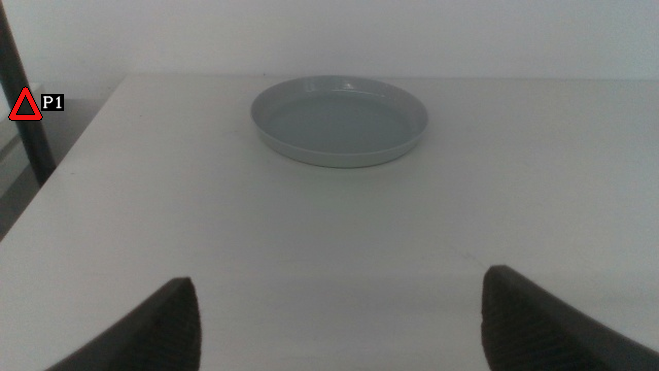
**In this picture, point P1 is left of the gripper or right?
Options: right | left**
left

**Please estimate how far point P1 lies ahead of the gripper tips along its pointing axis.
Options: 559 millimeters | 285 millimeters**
285 millimeters

